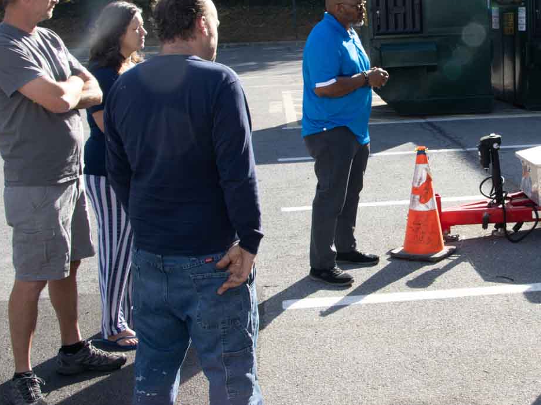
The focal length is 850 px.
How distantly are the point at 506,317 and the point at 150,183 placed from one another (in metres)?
2.78

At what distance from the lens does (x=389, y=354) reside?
15.0 feet

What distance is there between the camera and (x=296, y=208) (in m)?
7.76

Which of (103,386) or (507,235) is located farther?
(507,235)

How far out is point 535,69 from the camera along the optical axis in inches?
465

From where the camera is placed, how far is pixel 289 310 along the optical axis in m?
5.29

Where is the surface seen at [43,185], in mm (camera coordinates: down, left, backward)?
(-79, 1046, -3933)

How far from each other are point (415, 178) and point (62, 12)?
31443 mm

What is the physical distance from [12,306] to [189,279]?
1403mm

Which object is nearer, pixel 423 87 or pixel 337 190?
pixel 337 190

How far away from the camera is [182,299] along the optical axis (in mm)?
3044

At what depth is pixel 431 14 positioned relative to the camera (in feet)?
37.8

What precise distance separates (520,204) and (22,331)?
13.0 ft

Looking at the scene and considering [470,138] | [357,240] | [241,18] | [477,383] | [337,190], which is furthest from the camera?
[241,18]

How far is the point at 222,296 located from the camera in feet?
9.92

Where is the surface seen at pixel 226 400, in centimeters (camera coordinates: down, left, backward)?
(71, 16, -304)

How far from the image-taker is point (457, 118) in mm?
11843

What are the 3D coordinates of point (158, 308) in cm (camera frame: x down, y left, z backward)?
(38, 41, -310)

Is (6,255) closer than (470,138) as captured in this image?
Yes

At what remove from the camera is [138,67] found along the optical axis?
9.90 ft

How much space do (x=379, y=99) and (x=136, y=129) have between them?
11.6 m

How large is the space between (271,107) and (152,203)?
11.1m

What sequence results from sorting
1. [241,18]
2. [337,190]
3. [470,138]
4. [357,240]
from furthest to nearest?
[241,18] > [470,138] > [357,240] > [337,190]
